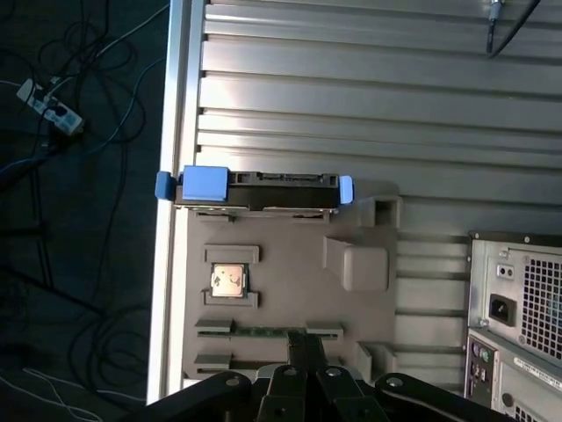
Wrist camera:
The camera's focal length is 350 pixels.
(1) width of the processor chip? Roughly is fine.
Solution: About 3cm.
